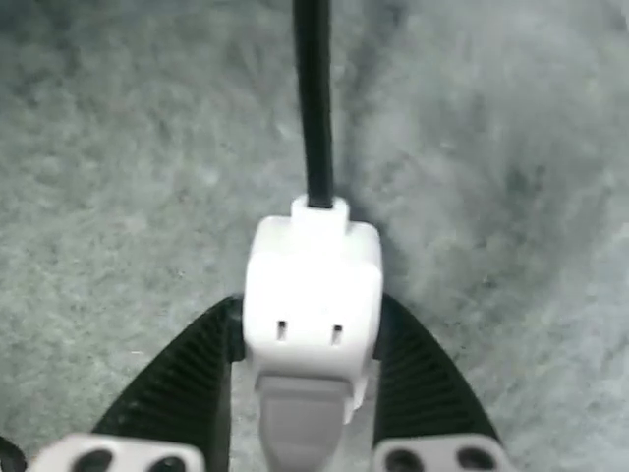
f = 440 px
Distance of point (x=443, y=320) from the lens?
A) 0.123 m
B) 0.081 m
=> A
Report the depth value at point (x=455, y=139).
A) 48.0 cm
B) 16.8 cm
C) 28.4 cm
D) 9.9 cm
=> D
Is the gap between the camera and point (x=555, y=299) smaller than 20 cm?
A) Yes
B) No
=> A
